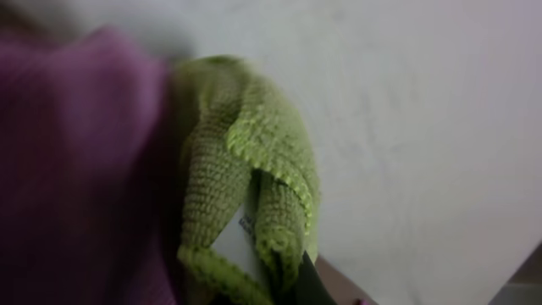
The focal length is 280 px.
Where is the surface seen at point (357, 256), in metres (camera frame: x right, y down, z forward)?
(0.187, 0.228, 0.607)

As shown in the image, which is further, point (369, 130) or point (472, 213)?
point (472, 213)

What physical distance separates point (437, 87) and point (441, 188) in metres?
0.19

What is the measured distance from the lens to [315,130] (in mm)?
275

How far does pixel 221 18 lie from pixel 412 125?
0.649 ft

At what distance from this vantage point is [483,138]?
273 mm

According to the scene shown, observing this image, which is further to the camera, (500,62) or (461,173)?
(461,173)

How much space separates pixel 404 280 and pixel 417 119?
71.9cm

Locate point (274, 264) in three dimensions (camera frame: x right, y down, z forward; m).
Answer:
(0.000, 0.028, 0.069)

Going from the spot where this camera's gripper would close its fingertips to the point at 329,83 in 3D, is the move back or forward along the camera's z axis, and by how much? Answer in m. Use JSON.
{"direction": "forward", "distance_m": 0.132}

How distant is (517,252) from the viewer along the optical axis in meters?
0.55

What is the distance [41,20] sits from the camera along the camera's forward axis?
0.558 ft

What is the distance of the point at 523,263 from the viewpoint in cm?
61.4

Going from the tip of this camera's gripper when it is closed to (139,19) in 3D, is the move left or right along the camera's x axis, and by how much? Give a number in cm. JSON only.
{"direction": "left", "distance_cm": 9.0}

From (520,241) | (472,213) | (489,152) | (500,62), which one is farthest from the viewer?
(520,241)

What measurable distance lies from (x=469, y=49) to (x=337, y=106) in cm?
10.4

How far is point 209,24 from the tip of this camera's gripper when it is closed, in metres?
0.16

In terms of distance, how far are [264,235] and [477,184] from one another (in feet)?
1.25

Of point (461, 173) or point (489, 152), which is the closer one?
point (489, 152)

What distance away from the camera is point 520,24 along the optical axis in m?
0.18

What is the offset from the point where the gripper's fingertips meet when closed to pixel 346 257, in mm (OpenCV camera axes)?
(168, 204, 526)

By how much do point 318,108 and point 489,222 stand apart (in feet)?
1.28

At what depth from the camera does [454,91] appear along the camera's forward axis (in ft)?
0.75

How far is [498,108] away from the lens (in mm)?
242

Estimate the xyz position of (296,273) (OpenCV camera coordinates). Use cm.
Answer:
(0.6, 2.9, 6.7)

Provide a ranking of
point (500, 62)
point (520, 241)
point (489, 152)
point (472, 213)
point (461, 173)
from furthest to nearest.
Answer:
point (520, 241) → point (472, 213) → point (461, 173) → point (489, 152) → point (500, 62)

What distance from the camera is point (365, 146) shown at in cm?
29.2
